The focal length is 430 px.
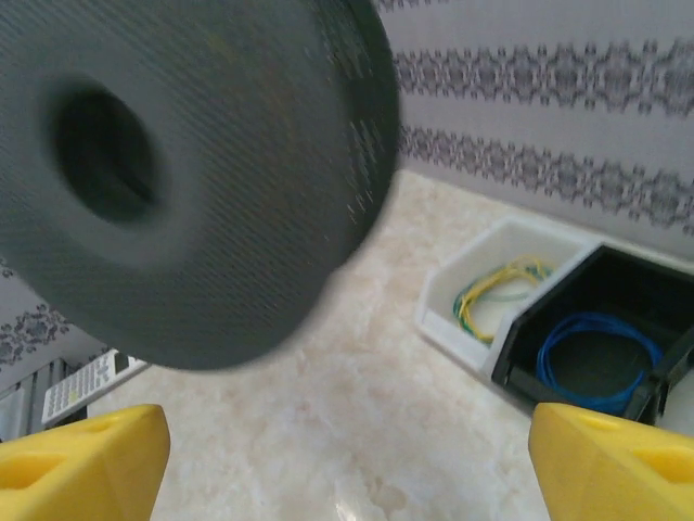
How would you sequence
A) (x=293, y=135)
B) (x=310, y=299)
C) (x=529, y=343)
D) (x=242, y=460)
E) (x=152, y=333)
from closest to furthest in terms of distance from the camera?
(x=293, y=135), (x=310, y=299), (x=152, y=333), (x=529, y=343), (x=242, y=460)

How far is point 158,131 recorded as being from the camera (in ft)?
0.456

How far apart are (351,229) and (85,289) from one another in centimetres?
13.0

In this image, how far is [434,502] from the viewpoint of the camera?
14.74 inches

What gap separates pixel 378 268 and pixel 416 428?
28.2 centimetres

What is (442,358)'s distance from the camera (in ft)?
1.617

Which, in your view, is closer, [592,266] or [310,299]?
[310,299]

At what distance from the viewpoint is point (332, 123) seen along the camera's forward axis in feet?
0.406

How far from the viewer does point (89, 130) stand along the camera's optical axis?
0.162 meters

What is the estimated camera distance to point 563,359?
43.3cm

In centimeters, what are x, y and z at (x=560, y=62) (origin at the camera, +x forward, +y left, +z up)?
(48.8, -24.6, 23.4)

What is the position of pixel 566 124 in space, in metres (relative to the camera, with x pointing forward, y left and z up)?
(0.525, -0.272, 0.175)

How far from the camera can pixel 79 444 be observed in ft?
0.236

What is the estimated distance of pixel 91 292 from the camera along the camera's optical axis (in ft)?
0.620

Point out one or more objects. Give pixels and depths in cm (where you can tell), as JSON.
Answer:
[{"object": "yellow-green wire coil", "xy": [491, 282]}, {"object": "blue wire coil", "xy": [596, 350]}, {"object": "black bin", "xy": [510, 364], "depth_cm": 40.2}, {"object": "white bin", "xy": [450, 284], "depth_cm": 51.1}]

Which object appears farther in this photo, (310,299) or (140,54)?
(310,299)

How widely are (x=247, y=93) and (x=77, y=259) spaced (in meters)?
0.116

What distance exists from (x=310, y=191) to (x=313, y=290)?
0.038 m
